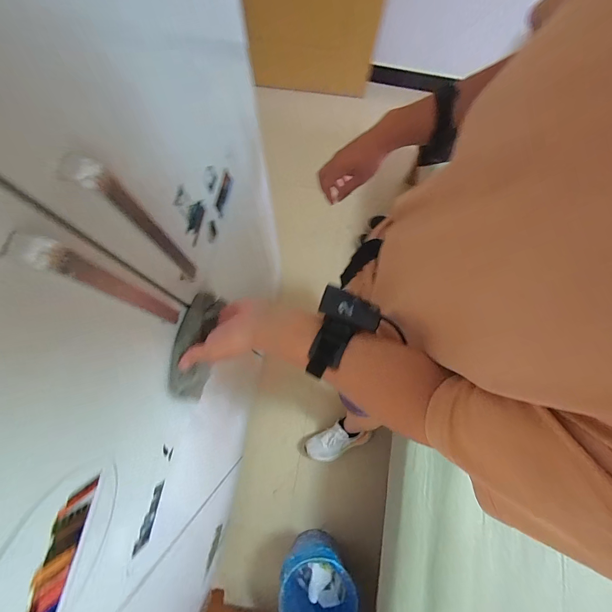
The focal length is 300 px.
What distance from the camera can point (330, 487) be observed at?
1186mm

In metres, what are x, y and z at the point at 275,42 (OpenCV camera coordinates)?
(-0.159, -1.389, 1.575)

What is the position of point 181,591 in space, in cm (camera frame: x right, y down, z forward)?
(-34.4, 79.1, 82.8)

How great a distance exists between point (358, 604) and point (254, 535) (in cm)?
43.9

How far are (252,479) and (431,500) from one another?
0.750 m

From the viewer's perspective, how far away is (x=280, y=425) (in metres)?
1.276

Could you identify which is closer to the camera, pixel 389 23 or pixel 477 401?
pixel 477 401

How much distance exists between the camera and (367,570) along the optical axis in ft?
3.344

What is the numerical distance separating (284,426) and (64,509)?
1094 millimetres

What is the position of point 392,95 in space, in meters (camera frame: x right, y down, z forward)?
(0.537, -1.303, 1.847)

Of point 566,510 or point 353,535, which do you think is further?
point 353,535

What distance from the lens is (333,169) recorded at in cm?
53.7

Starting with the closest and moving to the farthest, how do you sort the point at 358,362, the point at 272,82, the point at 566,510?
1. the point at 566,510
2. the point at 358,362
3. the point at 272,82

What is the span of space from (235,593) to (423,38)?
108.13 inches

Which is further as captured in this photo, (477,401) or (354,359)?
(354,359)

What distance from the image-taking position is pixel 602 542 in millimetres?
187

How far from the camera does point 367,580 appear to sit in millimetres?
1007

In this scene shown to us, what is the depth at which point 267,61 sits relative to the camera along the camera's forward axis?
1625mm

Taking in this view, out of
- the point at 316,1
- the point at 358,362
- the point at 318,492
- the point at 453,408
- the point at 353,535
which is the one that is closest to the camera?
the point at 453,408

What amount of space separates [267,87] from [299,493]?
216.7 centimetres

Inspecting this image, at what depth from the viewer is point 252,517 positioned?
3.936 feet

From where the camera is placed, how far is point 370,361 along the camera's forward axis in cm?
35.1

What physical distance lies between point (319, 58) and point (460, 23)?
771 millimetres
